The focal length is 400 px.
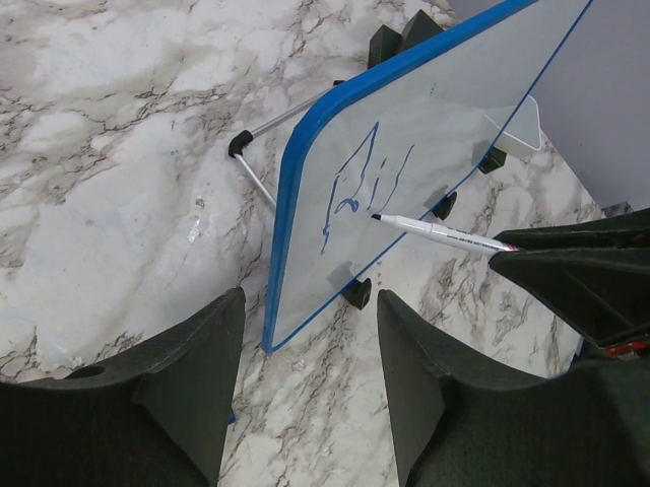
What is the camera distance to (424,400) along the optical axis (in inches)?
3.08

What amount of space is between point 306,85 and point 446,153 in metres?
0.183

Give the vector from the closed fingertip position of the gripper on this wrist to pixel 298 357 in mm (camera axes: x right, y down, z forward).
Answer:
(-17, 66, 159)

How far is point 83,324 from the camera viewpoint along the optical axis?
244mm

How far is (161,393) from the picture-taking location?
74mm

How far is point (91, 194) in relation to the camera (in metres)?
0.264

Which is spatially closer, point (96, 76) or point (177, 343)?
point (177, 343)

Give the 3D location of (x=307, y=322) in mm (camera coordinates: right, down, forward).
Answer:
(-16, 55, 298)

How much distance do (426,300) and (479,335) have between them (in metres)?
0.078

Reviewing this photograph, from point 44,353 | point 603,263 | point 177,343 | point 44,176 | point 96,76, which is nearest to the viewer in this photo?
point 177,343

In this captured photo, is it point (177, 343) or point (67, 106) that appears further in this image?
point (67, 106)

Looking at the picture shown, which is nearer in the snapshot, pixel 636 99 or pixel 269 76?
pixel 269 76

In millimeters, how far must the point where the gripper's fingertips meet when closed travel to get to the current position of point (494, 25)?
139

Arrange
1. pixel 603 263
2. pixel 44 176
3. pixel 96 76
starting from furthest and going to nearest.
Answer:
pixel 96 76 > pixel 44 176 > pixel 603 263

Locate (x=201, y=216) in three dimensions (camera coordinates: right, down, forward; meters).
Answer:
(-0.095, -0.024, 0.297)

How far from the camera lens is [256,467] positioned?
10.80 inches

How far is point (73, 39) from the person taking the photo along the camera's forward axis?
0.283 meters

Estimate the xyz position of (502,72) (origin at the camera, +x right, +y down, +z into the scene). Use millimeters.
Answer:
(97, -98, 220)

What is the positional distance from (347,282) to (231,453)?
5.70 inches

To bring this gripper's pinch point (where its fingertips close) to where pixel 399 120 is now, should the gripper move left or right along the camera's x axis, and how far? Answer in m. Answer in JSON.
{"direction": "right", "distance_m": 0.035}

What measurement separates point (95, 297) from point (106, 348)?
0.033 meters

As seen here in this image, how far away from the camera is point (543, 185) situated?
53.9 cm

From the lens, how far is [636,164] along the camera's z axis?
568 mm

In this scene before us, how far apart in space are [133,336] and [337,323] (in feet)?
0.507

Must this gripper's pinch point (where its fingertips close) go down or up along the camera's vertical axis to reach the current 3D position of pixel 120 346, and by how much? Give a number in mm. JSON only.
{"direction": "down", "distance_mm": 44}

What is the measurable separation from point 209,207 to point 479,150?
0.742ft

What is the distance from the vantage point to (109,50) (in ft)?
0.962
